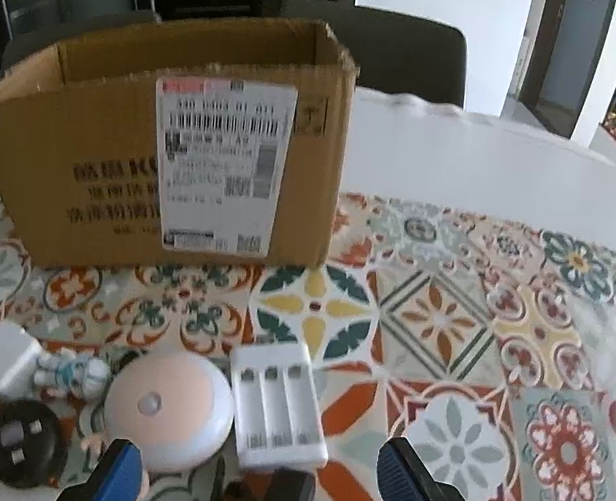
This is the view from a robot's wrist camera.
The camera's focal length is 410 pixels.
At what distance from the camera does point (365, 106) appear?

approx. 55.8 cm

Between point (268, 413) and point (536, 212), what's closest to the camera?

point (268, 413)

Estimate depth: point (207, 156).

approx. 23.2 cm

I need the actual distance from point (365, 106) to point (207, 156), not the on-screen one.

approx. 38.5 cm

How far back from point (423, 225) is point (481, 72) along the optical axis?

approx. 97.6 cm

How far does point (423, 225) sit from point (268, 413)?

approx. 22.8 cm

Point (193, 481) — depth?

approx. 18.6 cm

